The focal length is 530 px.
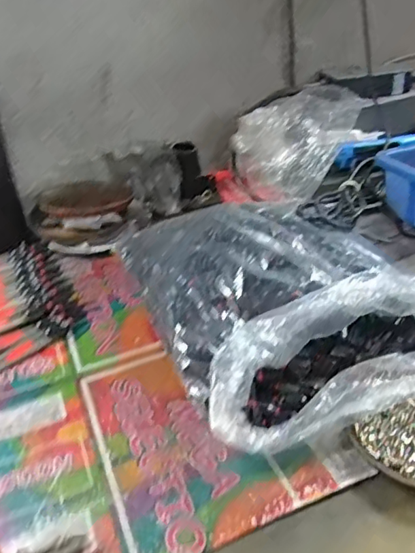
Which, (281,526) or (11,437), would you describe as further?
(11,437)

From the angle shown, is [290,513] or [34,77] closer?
[290,513]

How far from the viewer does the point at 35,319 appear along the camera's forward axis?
1.689ft

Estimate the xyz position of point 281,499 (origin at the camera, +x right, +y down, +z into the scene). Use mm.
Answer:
(48, 144, 360)

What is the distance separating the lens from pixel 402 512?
0.345 meters

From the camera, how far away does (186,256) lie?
495 mm

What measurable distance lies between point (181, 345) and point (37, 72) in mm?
416

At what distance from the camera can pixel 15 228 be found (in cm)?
64.8

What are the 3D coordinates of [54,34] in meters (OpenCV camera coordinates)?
(-0.184, -0.290, 0.626)

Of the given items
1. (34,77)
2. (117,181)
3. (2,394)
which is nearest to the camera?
(2,394)

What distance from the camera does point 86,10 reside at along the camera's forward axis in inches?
24.25

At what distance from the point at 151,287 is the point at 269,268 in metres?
0.111

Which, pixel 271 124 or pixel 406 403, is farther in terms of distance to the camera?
pixel 271 124

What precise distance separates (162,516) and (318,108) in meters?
0.498

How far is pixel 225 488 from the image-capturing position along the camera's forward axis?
37.2 centimetres

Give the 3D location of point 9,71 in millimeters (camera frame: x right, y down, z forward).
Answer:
(-239, -248, 637)

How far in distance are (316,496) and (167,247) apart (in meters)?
0.262

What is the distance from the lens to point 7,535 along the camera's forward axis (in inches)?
14.04

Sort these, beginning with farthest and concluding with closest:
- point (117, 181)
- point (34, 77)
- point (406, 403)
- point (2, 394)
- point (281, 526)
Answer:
point (117, 181) > point (34, 77) > point (2, 394) > point (406, 403) > point (281, 526)

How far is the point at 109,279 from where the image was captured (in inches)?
23.52

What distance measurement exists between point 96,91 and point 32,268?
0.251 meters

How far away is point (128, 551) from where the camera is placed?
1.119ft

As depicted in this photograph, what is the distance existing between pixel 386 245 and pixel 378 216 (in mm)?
78
